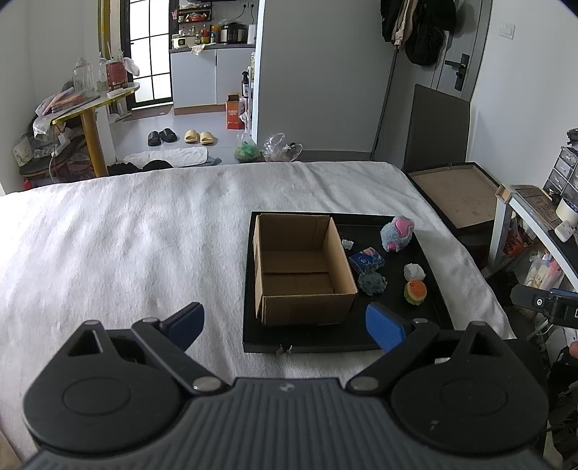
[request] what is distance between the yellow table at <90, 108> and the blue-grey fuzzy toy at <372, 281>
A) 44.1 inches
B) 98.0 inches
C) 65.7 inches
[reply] A)
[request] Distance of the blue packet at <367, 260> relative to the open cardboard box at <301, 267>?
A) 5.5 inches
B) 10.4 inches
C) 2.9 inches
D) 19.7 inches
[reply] A)
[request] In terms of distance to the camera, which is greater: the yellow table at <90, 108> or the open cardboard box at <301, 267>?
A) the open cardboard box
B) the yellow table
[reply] B)
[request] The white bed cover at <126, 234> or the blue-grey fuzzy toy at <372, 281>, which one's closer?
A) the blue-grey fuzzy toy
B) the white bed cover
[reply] A)
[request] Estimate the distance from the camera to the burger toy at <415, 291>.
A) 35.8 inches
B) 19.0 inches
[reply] B)
